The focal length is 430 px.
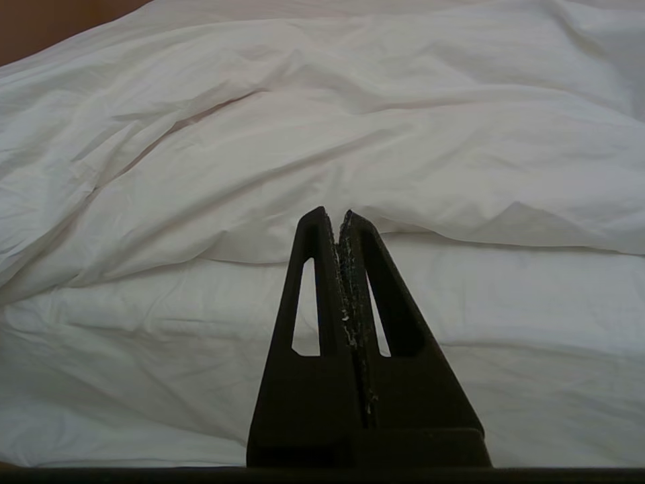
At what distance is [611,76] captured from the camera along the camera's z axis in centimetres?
49.5

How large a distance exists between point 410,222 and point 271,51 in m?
0.253

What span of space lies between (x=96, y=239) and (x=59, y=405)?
264 mm

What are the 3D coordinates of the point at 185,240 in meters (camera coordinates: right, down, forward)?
(-0.125, -0.002, 0.389)

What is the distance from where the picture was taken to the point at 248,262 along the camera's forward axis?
0.416 m

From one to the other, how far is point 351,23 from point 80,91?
316mm

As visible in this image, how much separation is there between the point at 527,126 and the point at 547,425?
28.5cm

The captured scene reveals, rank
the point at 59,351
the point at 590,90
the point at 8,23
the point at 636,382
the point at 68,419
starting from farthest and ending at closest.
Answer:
1. the point at 8,23
2. the point at 68,419
3. the point at 590,90
4. the point at 59,351
5. the point at 636,382

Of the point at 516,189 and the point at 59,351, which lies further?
the point at 59,351

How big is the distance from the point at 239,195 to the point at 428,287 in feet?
0.630

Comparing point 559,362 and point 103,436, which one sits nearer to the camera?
point 559,362

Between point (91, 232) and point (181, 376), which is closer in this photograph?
point (91, 232)

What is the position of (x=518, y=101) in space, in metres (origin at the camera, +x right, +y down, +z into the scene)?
(0.200, -0.145, 0.453)

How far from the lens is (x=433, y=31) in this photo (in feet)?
1.691

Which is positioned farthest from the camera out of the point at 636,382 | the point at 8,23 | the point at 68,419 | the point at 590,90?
the point at 8,23

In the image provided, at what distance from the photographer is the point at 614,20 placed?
49.4 centimetres

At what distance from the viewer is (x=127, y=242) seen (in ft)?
1.257

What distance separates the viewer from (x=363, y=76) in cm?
45.5

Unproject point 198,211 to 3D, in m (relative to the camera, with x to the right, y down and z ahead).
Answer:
(-0.113, -0.028, 0.390)

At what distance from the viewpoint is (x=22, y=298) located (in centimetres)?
41.4

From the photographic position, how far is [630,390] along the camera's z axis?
0.386 meters

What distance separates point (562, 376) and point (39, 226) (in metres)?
0.485

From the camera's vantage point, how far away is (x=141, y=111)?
0.420 m
